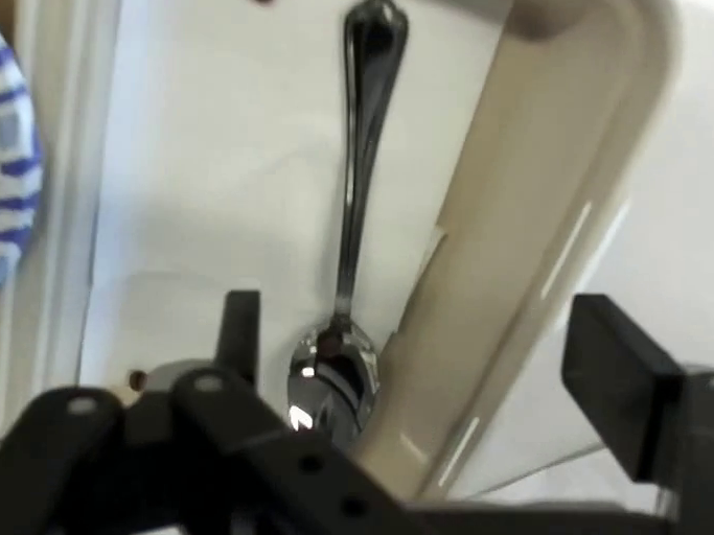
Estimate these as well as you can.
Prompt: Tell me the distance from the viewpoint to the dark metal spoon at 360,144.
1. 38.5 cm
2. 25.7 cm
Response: 2

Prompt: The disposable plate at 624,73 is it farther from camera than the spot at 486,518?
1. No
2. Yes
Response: 2

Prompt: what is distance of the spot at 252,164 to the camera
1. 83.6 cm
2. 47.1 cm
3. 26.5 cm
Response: 3

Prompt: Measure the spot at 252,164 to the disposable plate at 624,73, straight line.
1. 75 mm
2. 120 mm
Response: 2

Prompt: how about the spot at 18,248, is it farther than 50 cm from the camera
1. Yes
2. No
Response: 2

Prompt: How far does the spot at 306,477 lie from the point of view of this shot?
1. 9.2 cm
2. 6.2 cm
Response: 1

